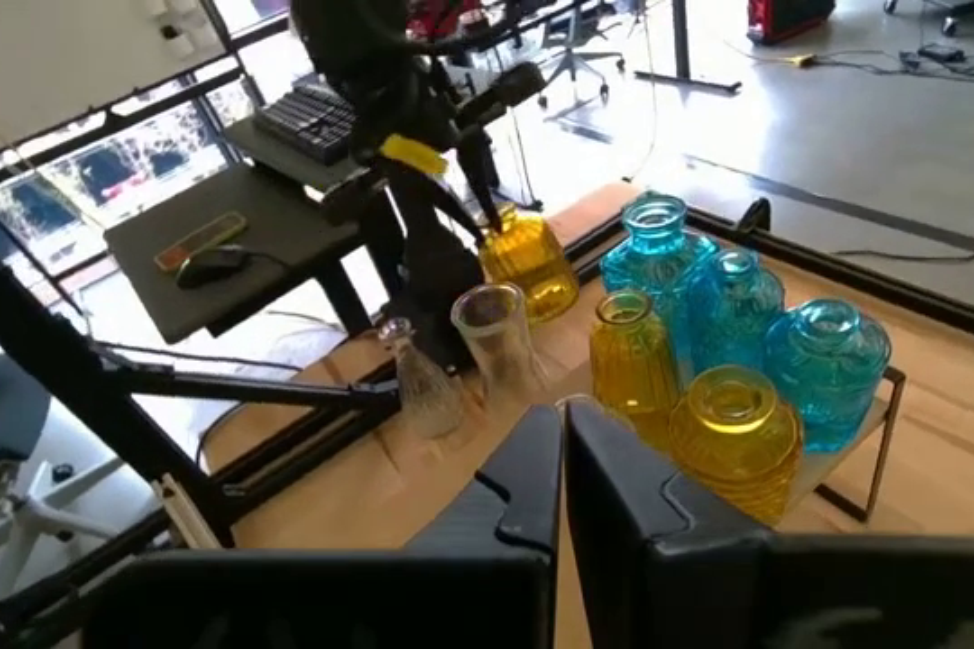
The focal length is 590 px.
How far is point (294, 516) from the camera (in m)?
0.646
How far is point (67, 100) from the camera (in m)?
2.456
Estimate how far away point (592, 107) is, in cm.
344.4
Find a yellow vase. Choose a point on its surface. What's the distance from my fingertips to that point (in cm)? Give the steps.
Where the fingertips would meet: pixel (560, 423), depth ≈ 10.9 cm
Yellow vase: pixel (735, 422), depth ≈ 30.7 cm
Forward = object depth - fingertip depth = 30.7 - 10.9 = 19.8 cm
Right of the fingertips ≈ 11.1 cm
Down from the fingertips ≈ 3.3 cm
Total distance = sqrt(forward^2 + right^2 + down^2) = sqrt(19.8^2 + 11.1^2 + 3.3^2) = 22.9 cm
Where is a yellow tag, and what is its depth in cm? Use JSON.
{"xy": [403, 150], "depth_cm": 36.8}
